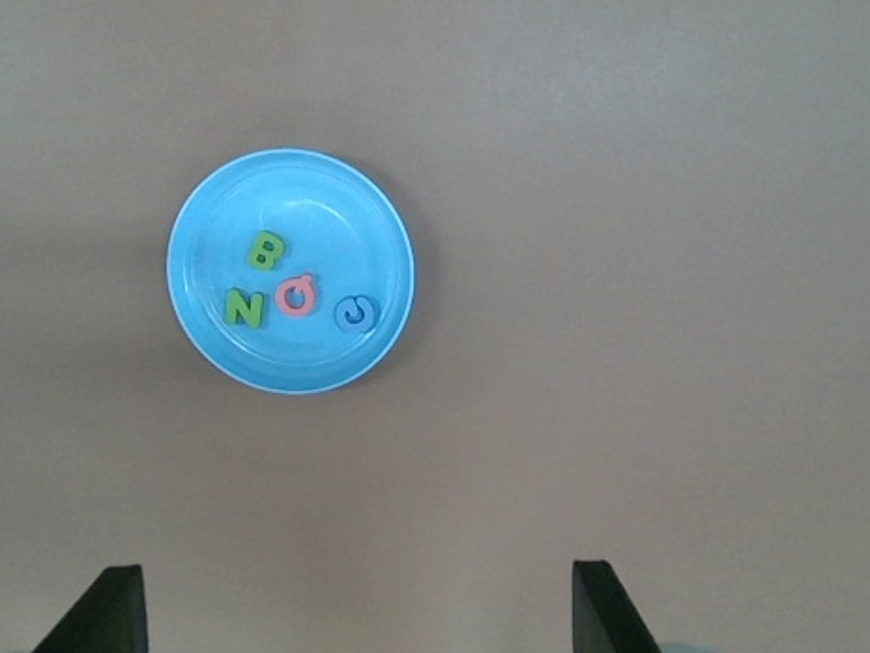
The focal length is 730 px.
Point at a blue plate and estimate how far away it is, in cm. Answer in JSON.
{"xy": [292, 261], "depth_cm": 59.4}
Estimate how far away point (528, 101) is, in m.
0.563
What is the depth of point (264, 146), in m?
0.580
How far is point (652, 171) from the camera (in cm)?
56.9
